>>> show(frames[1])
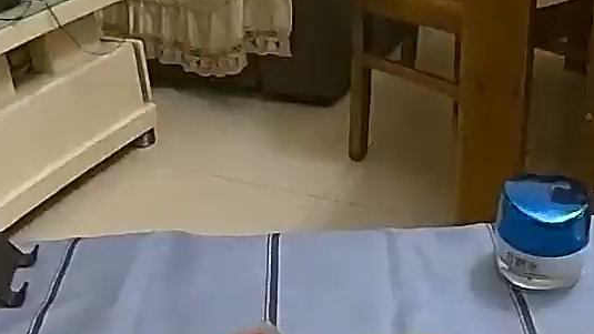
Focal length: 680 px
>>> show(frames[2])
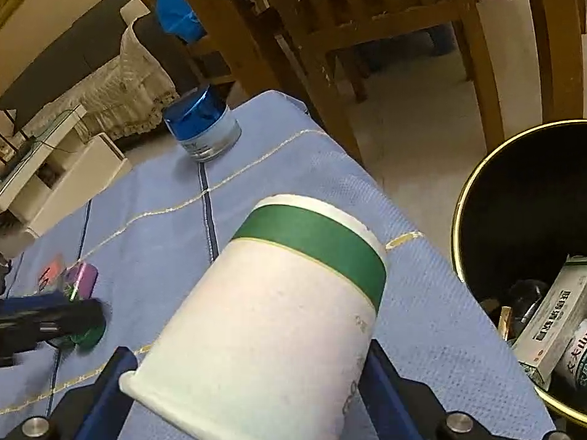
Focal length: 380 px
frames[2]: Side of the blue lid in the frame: left.
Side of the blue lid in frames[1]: right.
